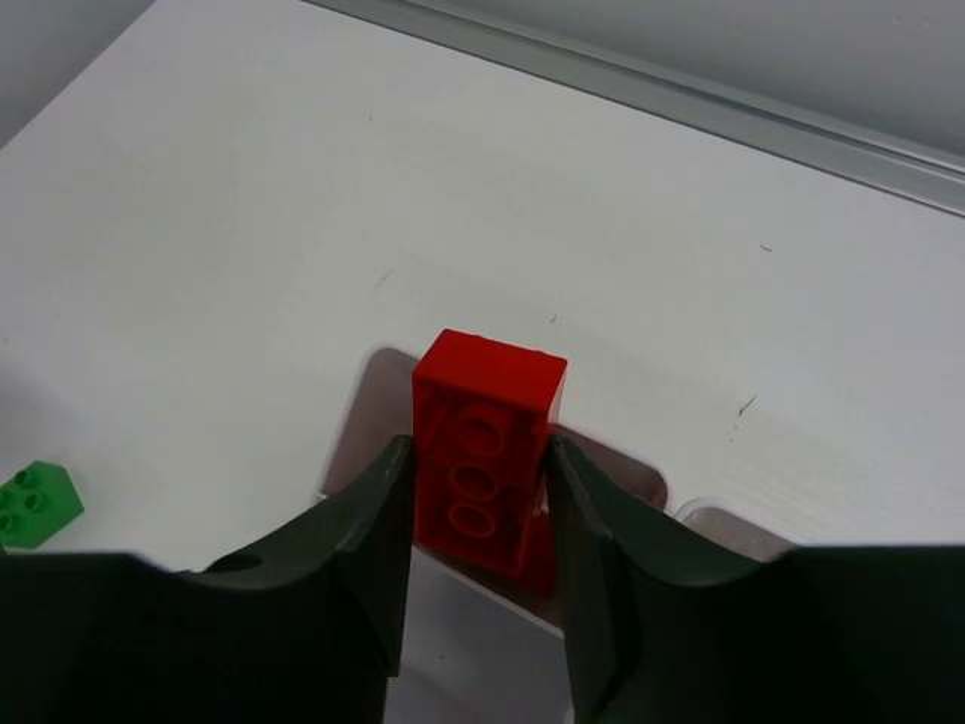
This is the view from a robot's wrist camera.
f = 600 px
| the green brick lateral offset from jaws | left 23 cm |
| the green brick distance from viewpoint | 30 cm |
